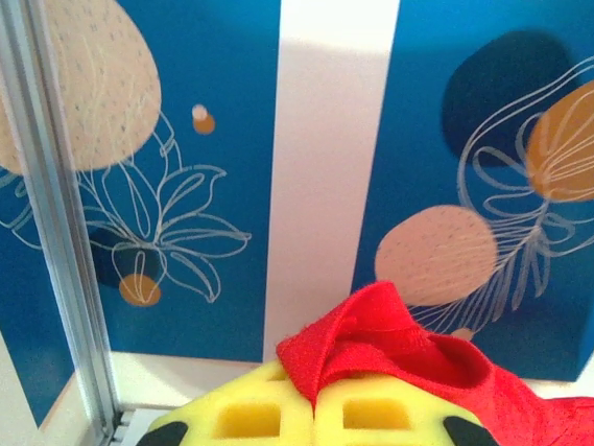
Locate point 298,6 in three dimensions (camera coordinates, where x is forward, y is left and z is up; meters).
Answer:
(0.426, -0.001, 0.226)

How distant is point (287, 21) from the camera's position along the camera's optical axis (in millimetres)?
434

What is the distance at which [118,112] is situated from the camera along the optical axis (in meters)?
0.487

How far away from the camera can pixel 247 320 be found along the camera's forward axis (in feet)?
2.087

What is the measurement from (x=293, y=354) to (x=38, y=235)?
0.544 metres

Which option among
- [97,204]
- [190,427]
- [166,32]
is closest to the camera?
[190,427]

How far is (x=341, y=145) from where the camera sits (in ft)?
1.634

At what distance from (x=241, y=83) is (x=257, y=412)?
441 millimetres

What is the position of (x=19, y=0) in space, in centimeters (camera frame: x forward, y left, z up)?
(41.4, 27.6, 22.1)

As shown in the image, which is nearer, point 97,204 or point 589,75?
point 589,75

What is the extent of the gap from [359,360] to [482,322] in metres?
0.625

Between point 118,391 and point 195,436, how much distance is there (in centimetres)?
77.1

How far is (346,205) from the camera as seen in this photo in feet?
1.759

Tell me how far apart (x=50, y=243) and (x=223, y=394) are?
1.820ft

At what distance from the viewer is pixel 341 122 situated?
19.07 inches

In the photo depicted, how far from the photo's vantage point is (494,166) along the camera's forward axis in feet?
1.653

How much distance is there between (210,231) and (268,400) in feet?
1.649

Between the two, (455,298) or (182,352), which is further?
(182,352)

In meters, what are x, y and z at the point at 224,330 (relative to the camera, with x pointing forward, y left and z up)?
(0.648, 0.113, -0.169)

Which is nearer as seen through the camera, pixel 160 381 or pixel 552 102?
pixel 552 102

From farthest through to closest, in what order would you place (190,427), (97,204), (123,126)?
1. (97,204)
2. (123,126)
3. (190,427)

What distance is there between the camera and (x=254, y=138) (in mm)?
497

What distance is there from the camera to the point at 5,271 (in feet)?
1.539
